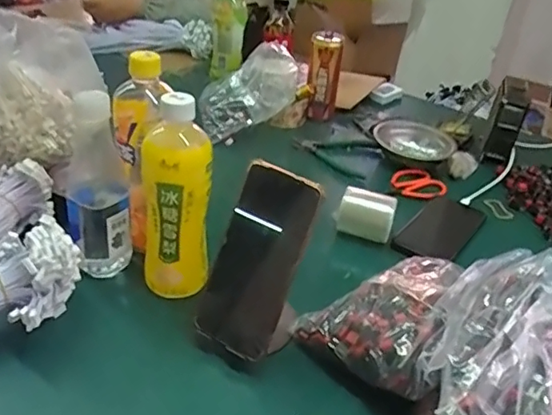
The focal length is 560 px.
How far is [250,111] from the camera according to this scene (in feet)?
2.83

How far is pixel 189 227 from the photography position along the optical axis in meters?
0.52

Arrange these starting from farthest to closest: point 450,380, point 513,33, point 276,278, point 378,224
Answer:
point 513,33 → point 378,224 → point 276,278 → point 450,380

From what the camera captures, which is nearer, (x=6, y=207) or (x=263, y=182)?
(x=263, y=182)

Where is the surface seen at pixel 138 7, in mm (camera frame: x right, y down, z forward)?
(-321, -464, 1293)

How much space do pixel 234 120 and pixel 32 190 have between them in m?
0.34

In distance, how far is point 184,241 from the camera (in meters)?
0.53

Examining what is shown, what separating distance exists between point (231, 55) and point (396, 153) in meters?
0.34

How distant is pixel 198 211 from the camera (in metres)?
0.52

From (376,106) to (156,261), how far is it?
2.067 feet

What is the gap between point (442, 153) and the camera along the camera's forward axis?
0.85 metres

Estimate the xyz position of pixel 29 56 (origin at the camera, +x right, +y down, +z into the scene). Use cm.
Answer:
(-29.6, -18.1, 66.6)

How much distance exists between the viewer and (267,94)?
88.8 cm

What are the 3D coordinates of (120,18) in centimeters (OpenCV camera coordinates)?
(-36.1, -43.7, 128.9)

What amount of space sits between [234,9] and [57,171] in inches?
17.65

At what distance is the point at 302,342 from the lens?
52.7 centimetres

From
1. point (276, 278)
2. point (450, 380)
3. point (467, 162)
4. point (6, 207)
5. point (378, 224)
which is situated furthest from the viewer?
point (467, 162)

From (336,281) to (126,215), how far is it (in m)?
0.24

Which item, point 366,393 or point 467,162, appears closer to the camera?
point 366,393

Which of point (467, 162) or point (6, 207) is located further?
point (467, 162)

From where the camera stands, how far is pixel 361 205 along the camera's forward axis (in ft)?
2.13

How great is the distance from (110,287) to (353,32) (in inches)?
68.63

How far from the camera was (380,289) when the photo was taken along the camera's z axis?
0.52 metres
